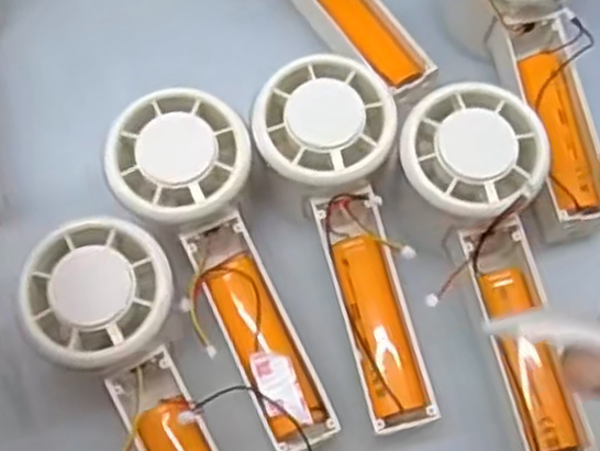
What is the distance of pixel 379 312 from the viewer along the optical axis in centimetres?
34.4

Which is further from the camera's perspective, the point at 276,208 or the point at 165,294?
the point at 276,208

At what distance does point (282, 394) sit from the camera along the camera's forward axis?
12.90 inches

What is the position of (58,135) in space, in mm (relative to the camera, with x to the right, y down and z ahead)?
(-111, -41, 398)

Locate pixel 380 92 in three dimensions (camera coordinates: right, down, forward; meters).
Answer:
(0.032, -0.053, 0.345)

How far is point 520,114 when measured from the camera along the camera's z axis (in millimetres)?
339

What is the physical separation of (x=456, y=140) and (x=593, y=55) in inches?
5.75

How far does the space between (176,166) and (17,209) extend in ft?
0.325

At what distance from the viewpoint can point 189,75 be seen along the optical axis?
0.411 m

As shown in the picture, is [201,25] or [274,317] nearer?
[274,317]

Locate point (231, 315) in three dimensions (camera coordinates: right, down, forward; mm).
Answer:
(-27, 35, 340)

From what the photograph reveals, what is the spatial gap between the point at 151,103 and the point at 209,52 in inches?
3.17

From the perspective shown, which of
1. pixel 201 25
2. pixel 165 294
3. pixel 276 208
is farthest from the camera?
pixel 201 25

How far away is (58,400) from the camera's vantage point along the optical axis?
0.366m

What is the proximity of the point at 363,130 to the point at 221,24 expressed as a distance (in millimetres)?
125

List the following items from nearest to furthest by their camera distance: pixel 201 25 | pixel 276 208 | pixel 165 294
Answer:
pixel 165 294, pixel 276 208, pixel 201 25

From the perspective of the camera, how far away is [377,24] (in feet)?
1.305

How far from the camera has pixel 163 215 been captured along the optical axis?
13.21 inches

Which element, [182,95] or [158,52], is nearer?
[182,95]

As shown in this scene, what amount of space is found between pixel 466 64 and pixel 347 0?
64mm

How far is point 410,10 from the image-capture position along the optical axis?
0.437 m

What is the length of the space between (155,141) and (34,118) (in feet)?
0.306

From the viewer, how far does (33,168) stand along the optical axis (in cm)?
39.5
